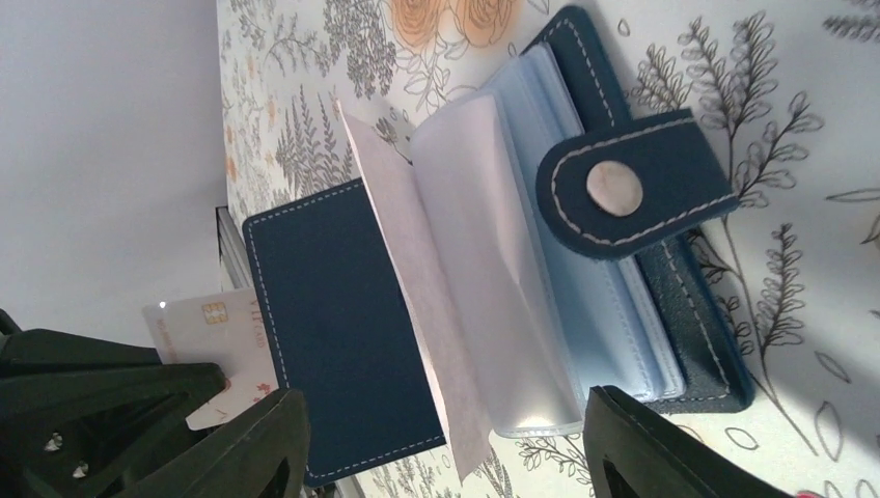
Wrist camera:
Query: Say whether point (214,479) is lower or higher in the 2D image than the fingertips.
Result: lower
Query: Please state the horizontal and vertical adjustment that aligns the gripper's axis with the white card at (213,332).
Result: 10.7 cm to the left, then 4.6 cm down
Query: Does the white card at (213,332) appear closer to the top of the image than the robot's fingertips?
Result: yes
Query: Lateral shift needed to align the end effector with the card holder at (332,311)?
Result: 4.4 cm to the left
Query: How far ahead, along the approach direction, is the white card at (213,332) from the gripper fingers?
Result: around 8.9 cm
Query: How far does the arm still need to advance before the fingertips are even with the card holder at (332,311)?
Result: around 6.6 cm
